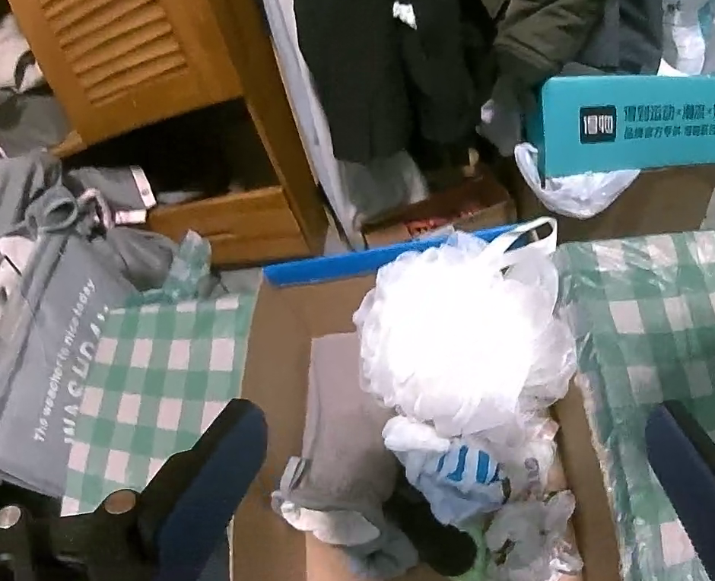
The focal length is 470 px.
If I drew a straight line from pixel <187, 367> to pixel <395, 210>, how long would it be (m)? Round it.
0.53 m.

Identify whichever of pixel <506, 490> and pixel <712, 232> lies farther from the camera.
Pixel <712, 232>.

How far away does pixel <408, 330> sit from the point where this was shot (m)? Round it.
0.29 m.

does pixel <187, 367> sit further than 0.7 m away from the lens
No.

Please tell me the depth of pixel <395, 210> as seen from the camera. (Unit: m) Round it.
0.89 m.

